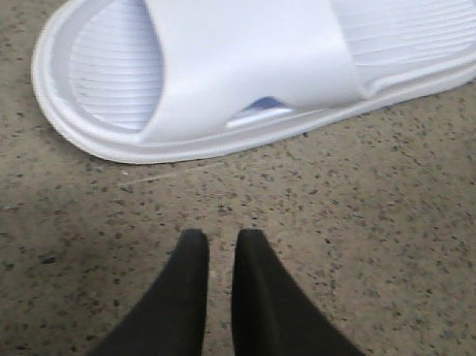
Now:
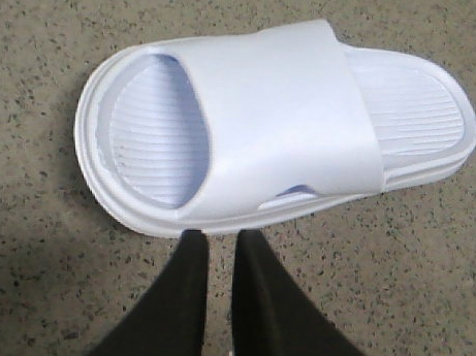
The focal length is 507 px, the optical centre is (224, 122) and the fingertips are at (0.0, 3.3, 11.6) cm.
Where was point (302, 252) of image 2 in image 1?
[292, 173]
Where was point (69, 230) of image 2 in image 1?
[46, 165]
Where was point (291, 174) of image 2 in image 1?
[252, 87]
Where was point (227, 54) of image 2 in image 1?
out of view
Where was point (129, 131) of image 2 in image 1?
[93, 64]
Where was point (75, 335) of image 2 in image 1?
[53, 260]
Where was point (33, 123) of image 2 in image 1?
[10, 68]
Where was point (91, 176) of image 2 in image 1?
[47, 107]
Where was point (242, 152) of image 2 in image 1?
[197, 71]
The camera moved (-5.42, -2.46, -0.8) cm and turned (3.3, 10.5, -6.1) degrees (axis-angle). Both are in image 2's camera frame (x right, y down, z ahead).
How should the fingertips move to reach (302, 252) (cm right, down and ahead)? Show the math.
Same point in image 1: (292, 173)
Lens distortion: small
Without the rotation = (292, 173) rotated by (-3.3, -10.5, 6.1) degrees = (192, 204)
Shift in x = 192 - 302 = -110 px
Pixels from centre = 192 - 224 = -32 px
Depth = (focal length * move right - pixels from centre * move ahead) / shift = (507 * (-5.42) - (-32) * (-0.8)) / (-110) = (-2747.94 - 25.6) / (-110) = -2773.54 / (-110) = 25.2 cm
Right of the camera = (x - centre x) * depth / focal length = (302 - 224) * 25.2 / 507 = 3.9 cm
Down from the camera = (y - centre y) * depth / focal length = (252 - 122) * 25.2 / 507 = 6.5 cm
From the fingertips = (right, down, depth) - fingertips = (3.9, 6.5, 25.2) - (0.0, 3.3, 11.6) = (3.9, 3.2, 13.6) cm
Between the fingers? no
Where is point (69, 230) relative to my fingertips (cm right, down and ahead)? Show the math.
Same point in image 1: (46, 165)
Lens distortion: small
Without the rotation = (46, 165) rotated by (-3.3, -10.5, 6.1) degrees = (-74, 173)
Shift in x = -74 - 69 = -143 px
Pixels from centre = -74 - 224 = -298 px
Depth = (focal length * move right - pixels from centre * move ahead) / shift = (507 * (-5.42) - (-298) * (-0.8)) / (-143) = (-2747.94 - 238.4) / (-143) = -2986.34 / (-143) = 20.9 cm
Right of the camera = (x - centre x) * depth / focal length = (69 - 224) * 20.9 / 507 = -6.4 cm
Down from the camera = (y - centre y) * depth / focal length = (230 - 122) * 20.9 / 507 = 4.5 cm
From the fingertips = (right, down, depth) - fingertips = (-6.4, 4.5, 20.9) - (0.0, 3.3, 11.6) = (-6.4, 1.2, 9.3) cm
Between the fingers? no
